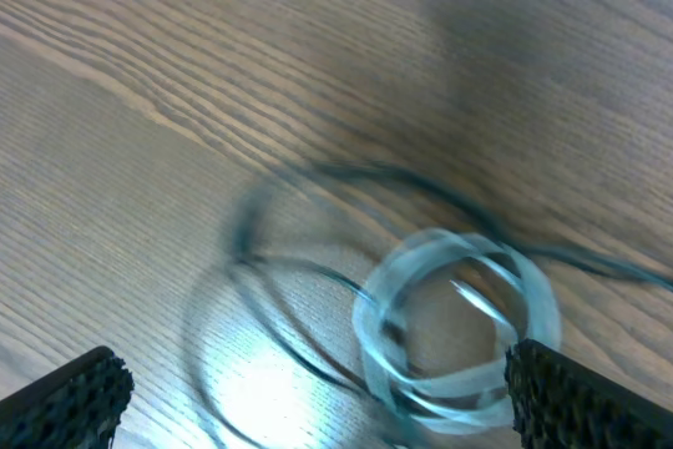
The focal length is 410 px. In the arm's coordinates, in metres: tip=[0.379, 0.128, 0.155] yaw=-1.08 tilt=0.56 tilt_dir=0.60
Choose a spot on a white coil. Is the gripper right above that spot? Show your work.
White coil: pixel (434, 248)
Where the gripper would land: (329, 303)
Gap right in the image ≈ 0.066 m
Gap up in the image ≈ 0.036 m
Image right, in the arm's axes = (cos(yaw), sin(yaw)) = (cos(-1.08), sin(-1.08)) = (0.471, -0.882)
Image up, in the arm's axes = (-sin(yaw), cos(yaw)) = (0.882, 0.471)
Move = gap right * image right + gap up * image up = 0.066 * (0.471, -0.882) + 0.036 * (0.882, 0.471) = (0.063, -0.041) m
New position = tip + move = (0.379, 0.128) + (0.063, -0.041) = (0.442, 0.087) m
Distance to move = sqrt(0.063^2 + (-0.041)^2) = 0.075 m
Lined up (within 0.02 m)? 0.075 >= 0.02, so no
